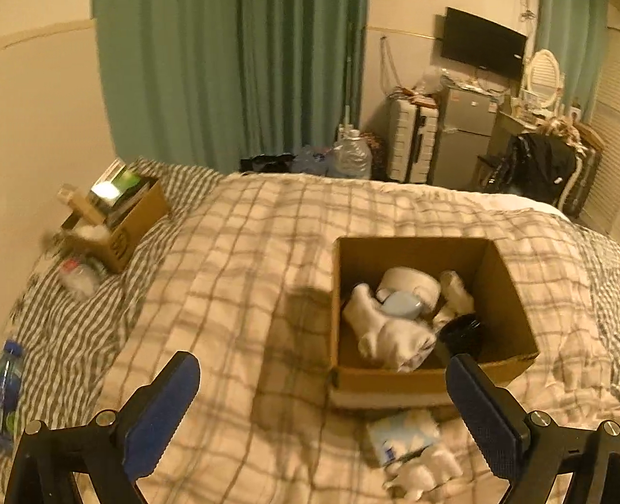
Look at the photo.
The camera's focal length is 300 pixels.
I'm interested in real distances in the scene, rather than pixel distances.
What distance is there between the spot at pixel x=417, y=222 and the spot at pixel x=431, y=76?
roughly 188.8 cm

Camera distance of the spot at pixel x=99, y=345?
roughly 34.2 cm

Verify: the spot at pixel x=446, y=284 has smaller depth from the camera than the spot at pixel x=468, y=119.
yes

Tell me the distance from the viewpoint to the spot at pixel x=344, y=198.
roughly 57.8 cm

